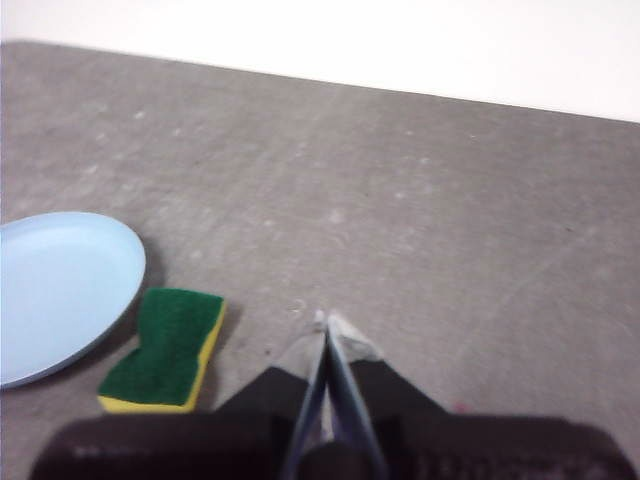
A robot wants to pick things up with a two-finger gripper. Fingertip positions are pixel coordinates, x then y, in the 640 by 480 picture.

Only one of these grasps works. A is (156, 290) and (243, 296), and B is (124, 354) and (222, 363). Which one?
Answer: B

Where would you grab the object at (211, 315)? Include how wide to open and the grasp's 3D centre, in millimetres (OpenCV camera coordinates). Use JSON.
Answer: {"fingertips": [[129, 348], [218, 369]], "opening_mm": 77, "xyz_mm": [-123, 95, 359]}

